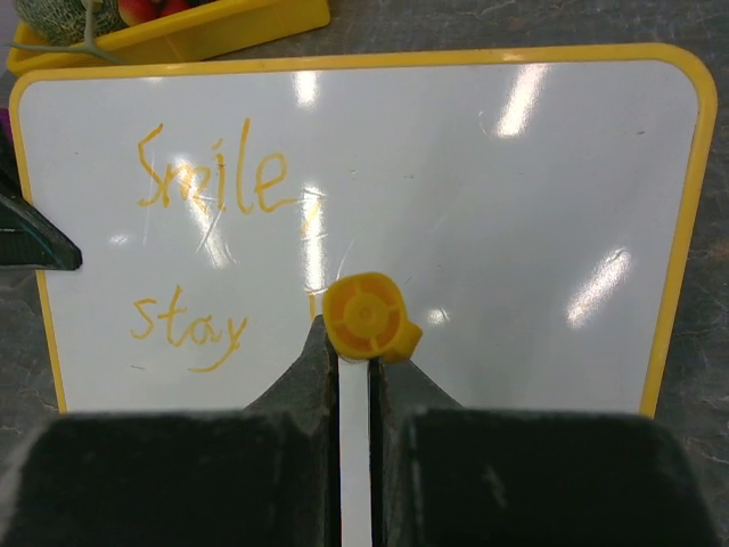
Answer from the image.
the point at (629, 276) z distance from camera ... 18.1 centimeters.
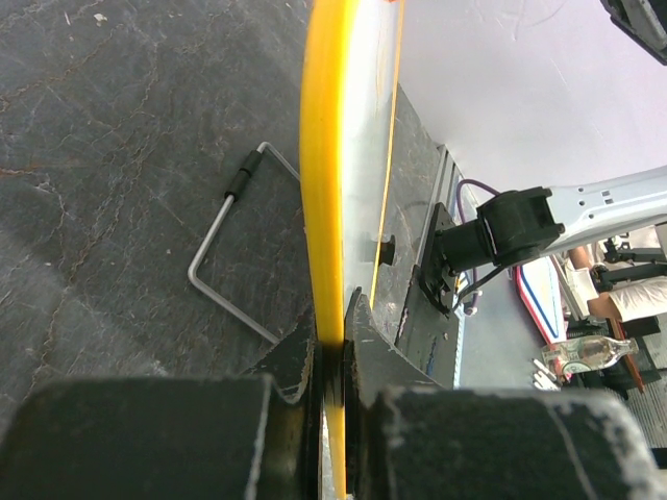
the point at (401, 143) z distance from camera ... 61.6 centimeters.
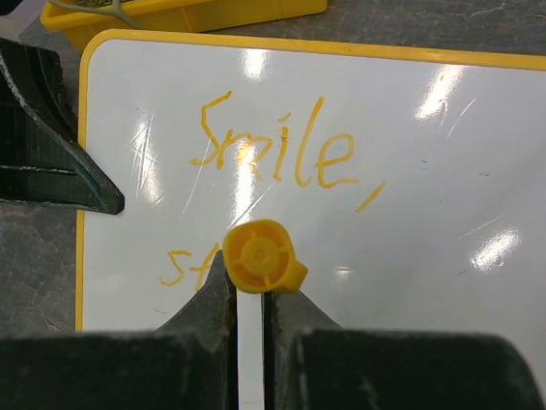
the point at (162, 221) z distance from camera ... 23.4 centimeters.
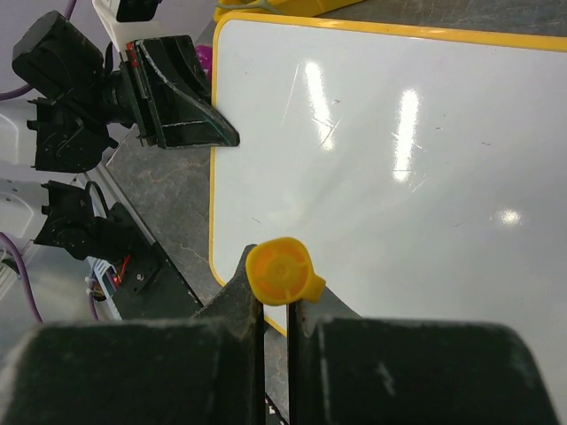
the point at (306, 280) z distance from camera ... 8.9 centimeters.
